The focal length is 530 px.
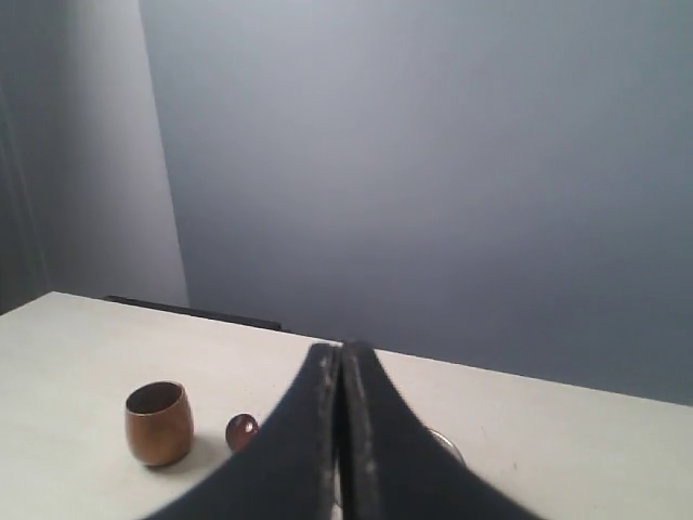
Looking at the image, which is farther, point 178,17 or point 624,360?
point 178,17

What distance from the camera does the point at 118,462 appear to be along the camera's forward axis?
2.105 ft

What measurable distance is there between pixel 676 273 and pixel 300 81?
0.760 metres

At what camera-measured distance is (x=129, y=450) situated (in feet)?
2.168

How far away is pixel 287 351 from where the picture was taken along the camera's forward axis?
2.814ft

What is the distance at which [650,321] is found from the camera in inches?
36.93

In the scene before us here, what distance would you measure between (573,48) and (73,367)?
93.5cm

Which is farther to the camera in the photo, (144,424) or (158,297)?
(158,297)

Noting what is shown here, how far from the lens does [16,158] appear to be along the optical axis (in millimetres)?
1613

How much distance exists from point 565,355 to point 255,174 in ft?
2.455

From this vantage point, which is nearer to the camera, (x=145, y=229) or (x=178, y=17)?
(x=178, y=17)

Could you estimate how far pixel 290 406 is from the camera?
87 millimetres

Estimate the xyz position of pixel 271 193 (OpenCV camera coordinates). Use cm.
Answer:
(-16.6, -9.9, 120.4)

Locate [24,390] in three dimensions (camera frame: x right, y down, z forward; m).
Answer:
(-0.475, 0.227, 0.798)

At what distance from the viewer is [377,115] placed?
3.362ft

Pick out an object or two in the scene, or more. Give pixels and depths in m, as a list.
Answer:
- cup [158,423]: 0.597 m

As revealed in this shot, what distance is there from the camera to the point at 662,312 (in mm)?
924

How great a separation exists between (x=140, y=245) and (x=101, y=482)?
0.964m
